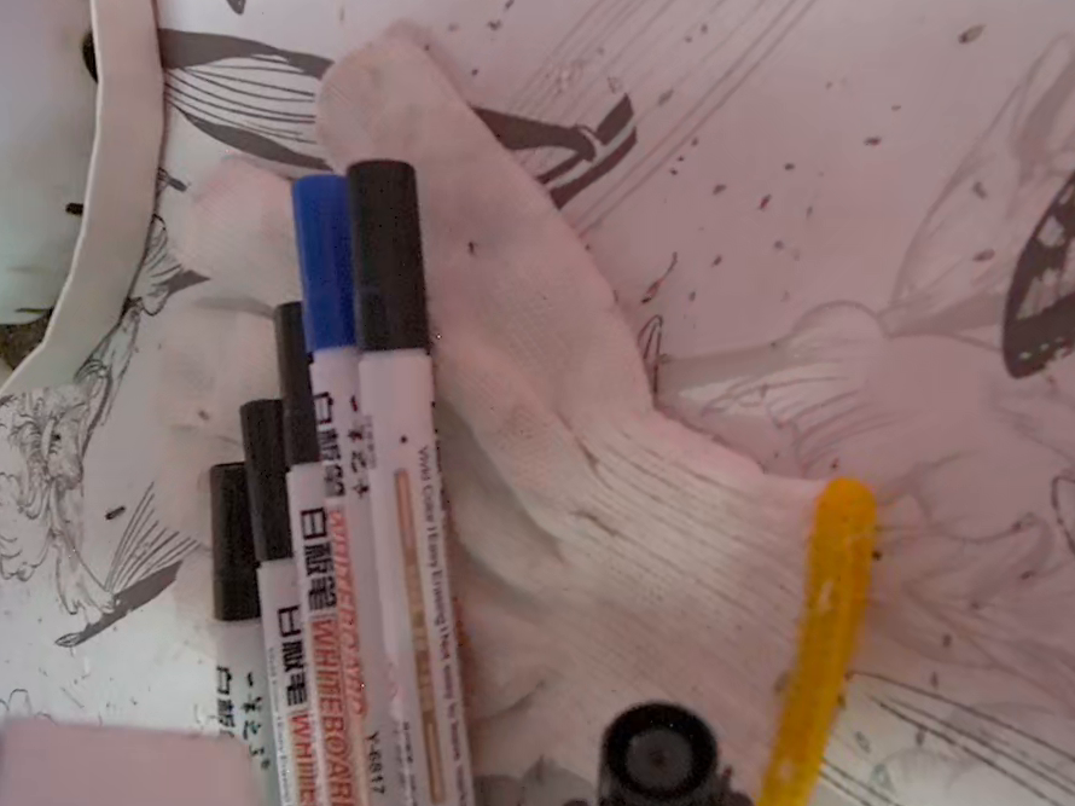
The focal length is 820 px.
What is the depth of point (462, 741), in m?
0.157
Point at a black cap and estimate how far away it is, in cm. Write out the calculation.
Position in the image: (383, 186)
Opposite edges: (381, 160), (395, 349)
Size in the image = √((395 − 381)² + (349 − 160)²) = 190 px
Actual size ≈ 3.4 cm
Distance = focal length × actual size / size in the image = 820 × 3.4 / 190 = 14.7 cm
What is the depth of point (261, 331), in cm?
20.7
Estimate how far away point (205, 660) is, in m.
0.230
